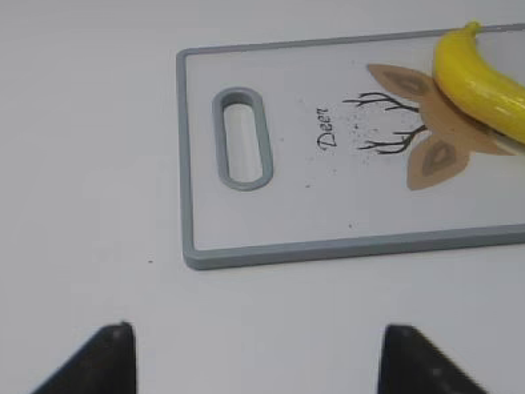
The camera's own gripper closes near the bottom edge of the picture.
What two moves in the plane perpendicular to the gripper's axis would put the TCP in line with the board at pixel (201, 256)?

left 0.031 meters, down 0.110 meters

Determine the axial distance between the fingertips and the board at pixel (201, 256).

0.283 meters

